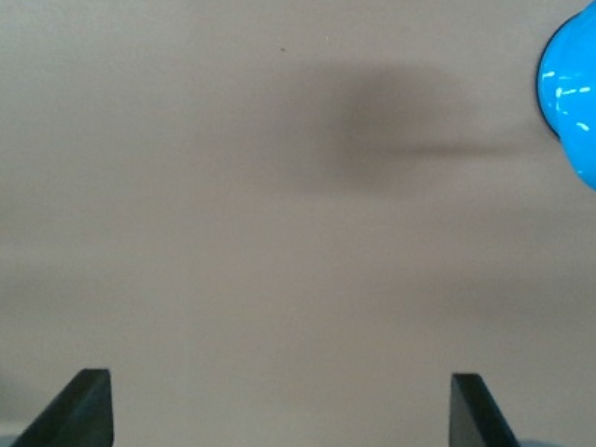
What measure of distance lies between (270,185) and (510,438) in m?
0.448

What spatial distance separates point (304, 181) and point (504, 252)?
0.693 feet

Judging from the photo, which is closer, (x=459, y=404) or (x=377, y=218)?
(x=459, y=404)

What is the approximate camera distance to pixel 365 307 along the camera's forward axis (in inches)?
23.00

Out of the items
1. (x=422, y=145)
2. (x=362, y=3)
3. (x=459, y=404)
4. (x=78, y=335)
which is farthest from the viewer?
(x=78, y=335)

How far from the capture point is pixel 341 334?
1.941ft

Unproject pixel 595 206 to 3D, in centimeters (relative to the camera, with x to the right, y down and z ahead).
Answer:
(29.4, -1.7, 55.7)

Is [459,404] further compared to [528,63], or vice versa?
[528,63]

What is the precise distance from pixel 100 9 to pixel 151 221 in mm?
201

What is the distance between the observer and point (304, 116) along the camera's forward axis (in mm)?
537

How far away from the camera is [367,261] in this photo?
1.876 feet

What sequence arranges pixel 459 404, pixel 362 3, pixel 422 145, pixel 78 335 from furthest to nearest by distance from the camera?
pixel 78 335, pixel 422 145, pixel 362 3, pixel 459 404

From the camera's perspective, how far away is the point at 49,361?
0.600m

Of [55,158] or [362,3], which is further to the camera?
[55,158]

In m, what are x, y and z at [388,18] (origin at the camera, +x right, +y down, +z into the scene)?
(0.083, -0.188, 0.513)

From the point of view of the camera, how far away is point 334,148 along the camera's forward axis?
0.544m

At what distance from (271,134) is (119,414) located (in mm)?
328

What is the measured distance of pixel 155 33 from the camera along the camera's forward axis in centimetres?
51.8

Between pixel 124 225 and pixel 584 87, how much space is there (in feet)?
1.388

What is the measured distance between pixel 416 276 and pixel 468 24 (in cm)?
24.7

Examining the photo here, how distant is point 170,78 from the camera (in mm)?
529

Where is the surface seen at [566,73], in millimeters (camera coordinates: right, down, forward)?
(152, -85, 313)

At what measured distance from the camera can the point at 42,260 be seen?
573 millimetres
